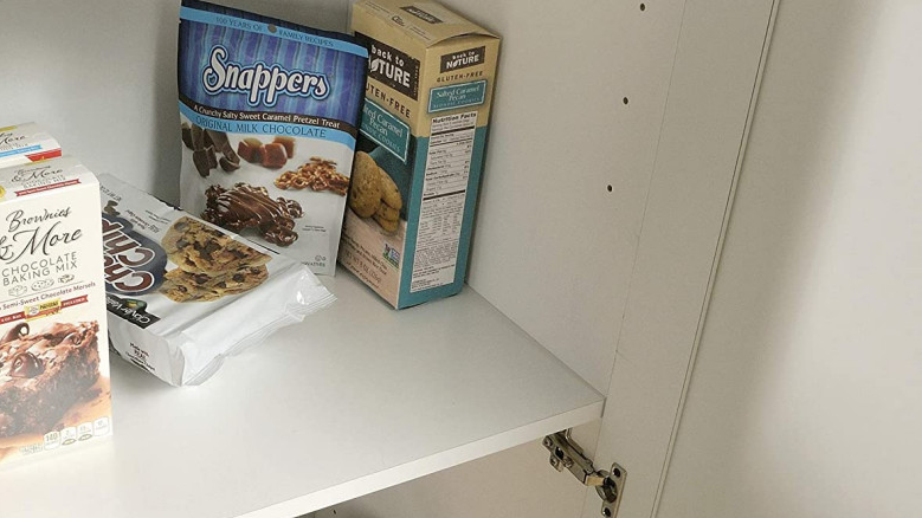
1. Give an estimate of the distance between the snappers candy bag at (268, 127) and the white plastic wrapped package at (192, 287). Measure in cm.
Best guess: 14.3 centimeters.
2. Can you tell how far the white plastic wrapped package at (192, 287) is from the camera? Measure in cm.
About 128.6 centimeters from the camera.
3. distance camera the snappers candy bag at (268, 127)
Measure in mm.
Roughly 1345 millimeters from the viewpoint.
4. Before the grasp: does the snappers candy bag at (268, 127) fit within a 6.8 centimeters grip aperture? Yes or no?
no
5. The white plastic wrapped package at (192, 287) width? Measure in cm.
About 14.0 centimeters across.
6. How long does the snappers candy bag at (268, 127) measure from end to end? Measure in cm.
It's about 19.5 centimeters long.
